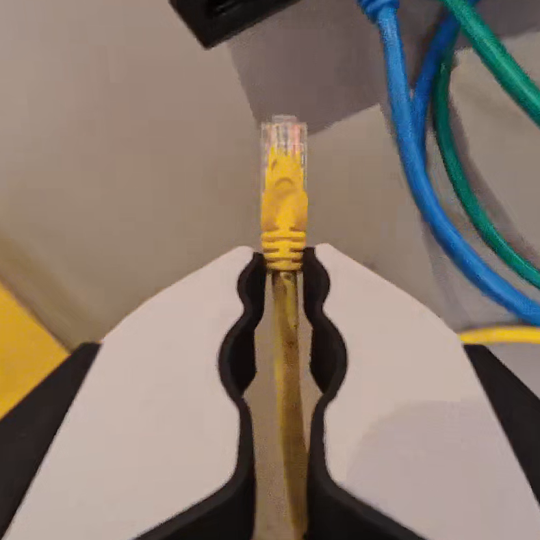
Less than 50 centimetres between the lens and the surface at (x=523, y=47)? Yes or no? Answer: Yes.
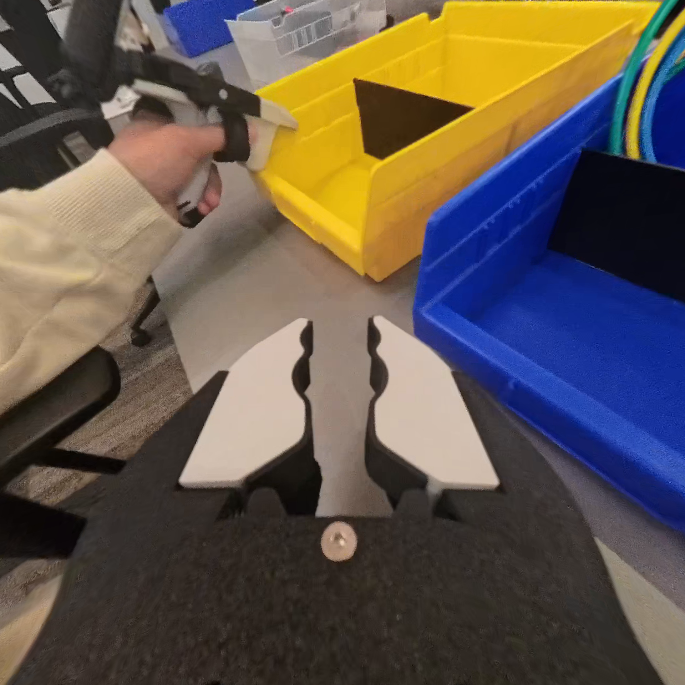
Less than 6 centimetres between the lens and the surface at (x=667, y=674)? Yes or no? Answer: No.
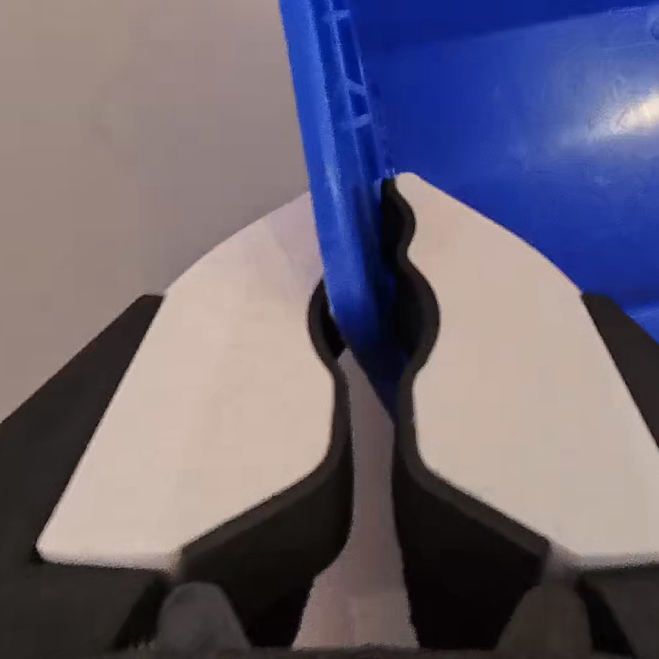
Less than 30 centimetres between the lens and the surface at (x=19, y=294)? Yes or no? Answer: Yes.
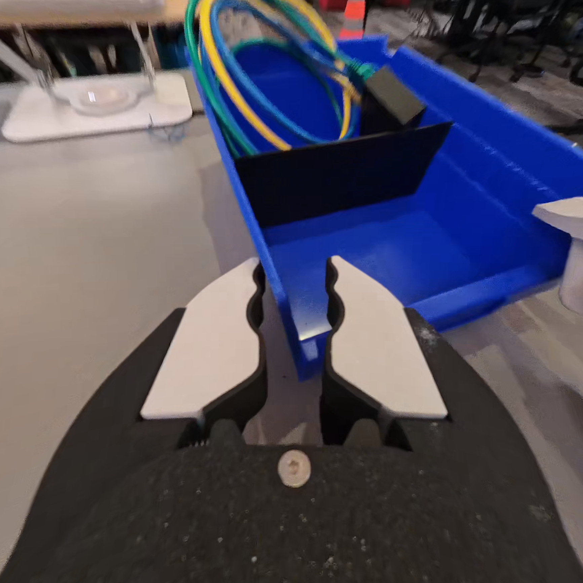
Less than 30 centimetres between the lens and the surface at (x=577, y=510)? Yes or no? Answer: Yes.
